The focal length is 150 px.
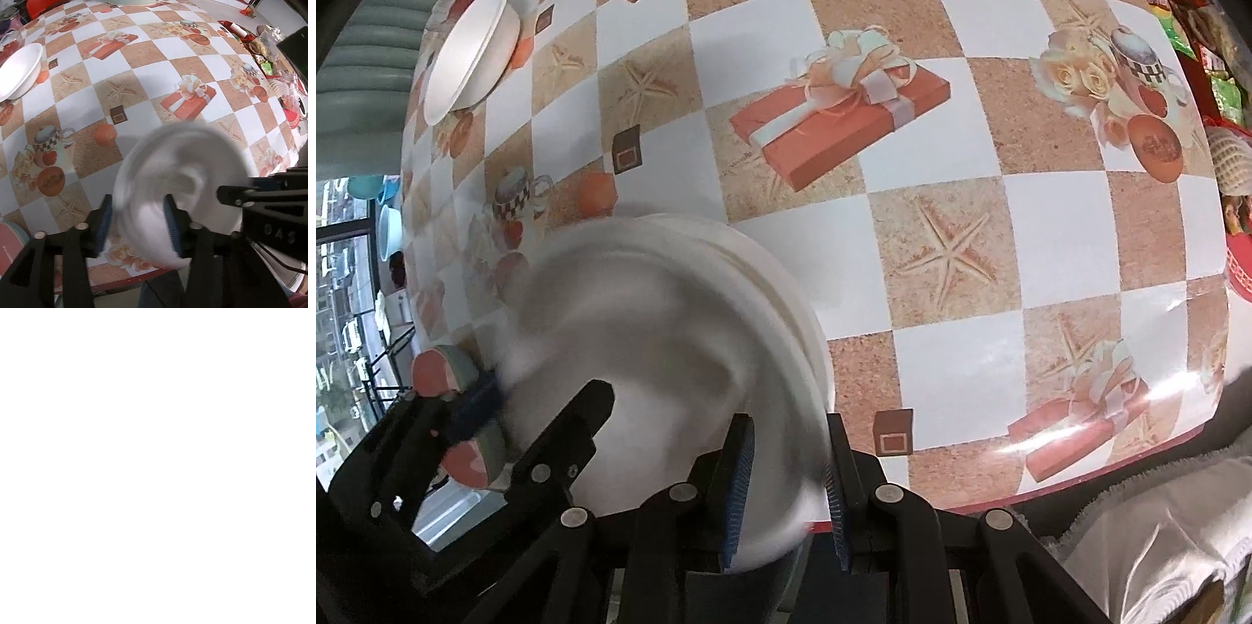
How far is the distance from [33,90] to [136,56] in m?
0.196

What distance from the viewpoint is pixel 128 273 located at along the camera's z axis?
0.538 ft

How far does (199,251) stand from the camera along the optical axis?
0.059 meters

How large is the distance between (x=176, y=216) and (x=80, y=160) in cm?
14.7

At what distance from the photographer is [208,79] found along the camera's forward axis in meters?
0.223

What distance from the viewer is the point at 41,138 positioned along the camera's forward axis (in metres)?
0.171

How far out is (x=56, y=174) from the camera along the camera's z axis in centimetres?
16.9

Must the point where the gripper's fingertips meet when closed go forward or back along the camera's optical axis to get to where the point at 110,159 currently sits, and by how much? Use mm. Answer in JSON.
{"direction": "forward", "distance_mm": 56}

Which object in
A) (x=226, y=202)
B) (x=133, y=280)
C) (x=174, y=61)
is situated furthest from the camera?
(x=174, y=61)

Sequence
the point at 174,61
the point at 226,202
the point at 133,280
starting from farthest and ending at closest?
the point at 174,61
the point at 133,280
the point at 226,202

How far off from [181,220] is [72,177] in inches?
6.13

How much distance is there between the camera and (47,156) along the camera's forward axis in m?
0.170

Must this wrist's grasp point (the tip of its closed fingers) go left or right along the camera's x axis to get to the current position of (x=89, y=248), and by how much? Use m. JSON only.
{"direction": "left", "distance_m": 0.021}

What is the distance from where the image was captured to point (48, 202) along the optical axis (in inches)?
6.38

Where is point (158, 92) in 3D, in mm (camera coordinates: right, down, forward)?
(9, -92, 205)

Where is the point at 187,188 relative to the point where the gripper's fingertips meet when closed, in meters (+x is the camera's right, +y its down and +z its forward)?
(0.052, -0.003, 0.034)

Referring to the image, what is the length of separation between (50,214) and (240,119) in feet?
1.131

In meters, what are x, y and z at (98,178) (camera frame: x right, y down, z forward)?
(-0.073, 0.032, 0.178)

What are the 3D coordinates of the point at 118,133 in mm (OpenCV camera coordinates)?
(-47, -28, 189)

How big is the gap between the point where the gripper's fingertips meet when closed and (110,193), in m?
0.067

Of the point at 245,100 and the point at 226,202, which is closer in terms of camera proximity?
the point at 226,202

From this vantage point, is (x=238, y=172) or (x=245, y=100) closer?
(x=238, y=172)

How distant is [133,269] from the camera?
166mm

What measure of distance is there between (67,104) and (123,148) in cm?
11.3

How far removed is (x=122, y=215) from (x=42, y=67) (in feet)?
0.989

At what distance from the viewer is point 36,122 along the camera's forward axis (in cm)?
17.3
